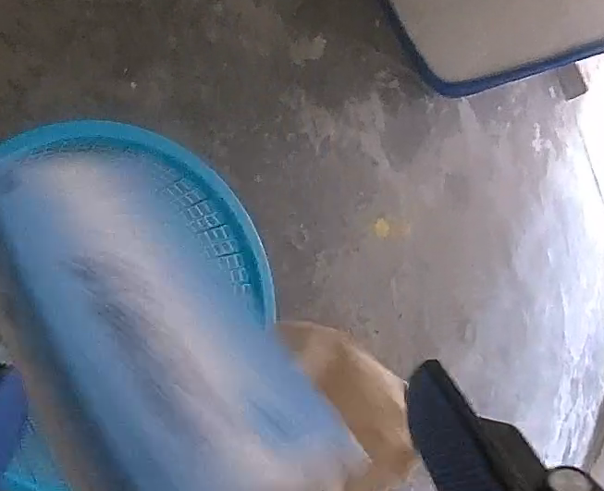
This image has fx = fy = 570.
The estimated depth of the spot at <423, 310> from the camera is 33.8 in.
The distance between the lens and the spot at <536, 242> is 44.2 in.
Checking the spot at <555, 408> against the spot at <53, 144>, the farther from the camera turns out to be the spot at <555, 408>.
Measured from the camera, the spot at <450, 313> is 35.7 in away.
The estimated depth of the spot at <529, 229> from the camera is 43.5 in.
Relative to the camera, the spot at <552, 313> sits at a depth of 45.4 in.
